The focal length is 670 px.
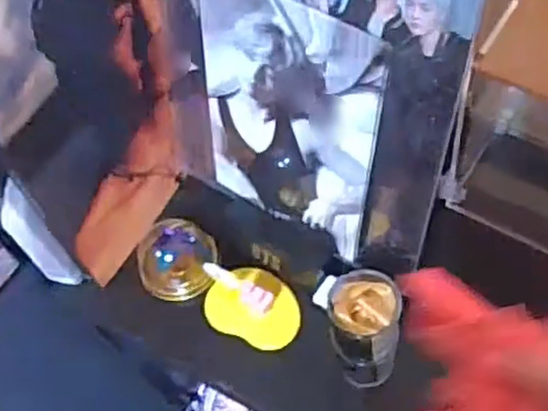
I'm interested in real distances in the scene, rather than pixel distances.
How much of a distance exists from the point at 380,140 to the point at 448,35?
10.2 centimetres

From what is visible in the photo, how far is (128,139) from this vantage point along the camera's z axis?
0.56 m

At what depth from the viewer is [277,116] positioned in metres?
0.52

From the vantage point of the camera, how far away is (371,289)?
1.541 ft

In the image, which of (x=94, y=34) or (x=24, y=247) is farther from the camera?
(x=24, y=247)

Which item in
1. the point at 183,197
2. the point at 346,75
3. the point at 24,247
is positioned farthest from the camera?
the point at 183,197

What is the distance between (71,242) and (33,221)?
0.127ft

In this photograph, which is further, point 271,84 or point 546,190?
point 546,190

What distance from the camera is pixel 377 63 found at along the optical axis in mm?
426

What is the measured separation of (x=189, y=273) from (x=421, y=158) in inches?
9.90

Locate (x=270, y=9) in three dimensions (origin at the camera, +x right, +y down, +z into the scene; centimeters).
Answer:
(0.0, -12.9, 45.9)

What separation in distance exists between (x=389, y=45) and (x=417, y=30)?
0.072 ft

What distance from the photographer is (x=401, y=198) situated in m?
0.49

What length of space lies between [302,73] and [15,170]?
0.645ft

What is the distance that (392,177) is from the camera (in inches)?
19.05

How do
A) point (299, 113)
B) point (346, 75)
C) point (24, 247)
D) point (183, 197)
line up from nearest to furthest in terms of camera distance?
point (346, 75), point (299, 113), point (24, 247), point (183, 197)

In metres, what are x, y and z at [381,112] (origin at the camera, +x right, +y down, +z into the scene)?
(0.073, -0.063, 0.452)

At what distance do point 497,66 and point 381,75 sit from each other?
17.0cm

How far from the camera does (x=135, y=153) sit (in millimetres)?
579

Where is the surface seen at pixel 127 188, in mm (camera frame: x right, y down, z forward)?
(-117, -13, 588)

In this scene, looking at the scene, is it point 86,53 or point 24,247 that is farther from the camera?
point 24,247

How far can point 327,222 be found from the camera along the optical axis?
0.55 metres

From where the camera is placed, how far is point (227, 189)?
623 mm
